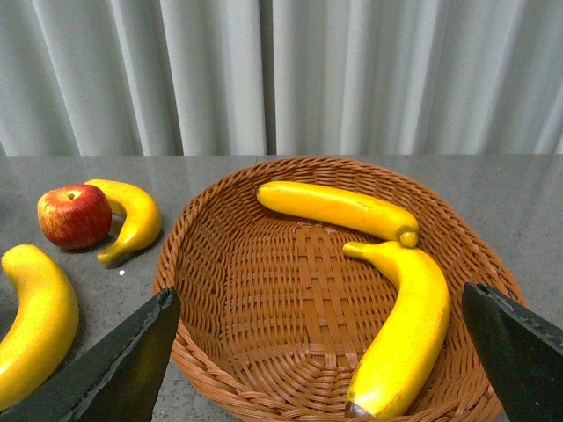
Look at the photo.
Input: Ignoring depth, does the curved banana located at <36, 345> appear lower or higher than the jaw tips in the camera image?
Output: lower
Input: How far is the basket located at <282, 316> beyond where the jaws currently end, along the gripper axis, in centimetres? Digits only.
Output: 13.0
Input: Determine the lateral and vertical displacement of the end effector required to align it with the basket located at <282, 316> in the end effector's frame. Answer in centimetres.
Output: left 0.8; down 14.6
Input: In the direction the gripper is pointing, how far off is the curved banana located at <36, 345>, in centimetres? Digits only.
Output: 8.3
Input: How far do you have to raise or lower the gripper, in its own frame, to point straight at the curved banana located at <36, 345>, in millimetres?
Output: down 125
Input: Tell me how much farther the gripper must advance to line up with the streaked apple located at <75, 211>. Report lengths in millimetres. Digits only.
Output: 234
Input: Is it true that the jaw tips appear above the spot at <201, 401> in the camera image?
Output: yes
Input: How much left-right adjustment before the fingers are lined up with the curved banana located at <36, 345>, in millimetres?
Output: left 175
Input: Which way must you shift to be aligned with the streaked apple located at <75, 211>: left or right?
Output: left
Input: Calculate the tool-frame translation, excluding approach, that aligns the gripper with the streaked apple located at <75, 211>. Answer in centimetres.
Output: left 22.1; down 10.6
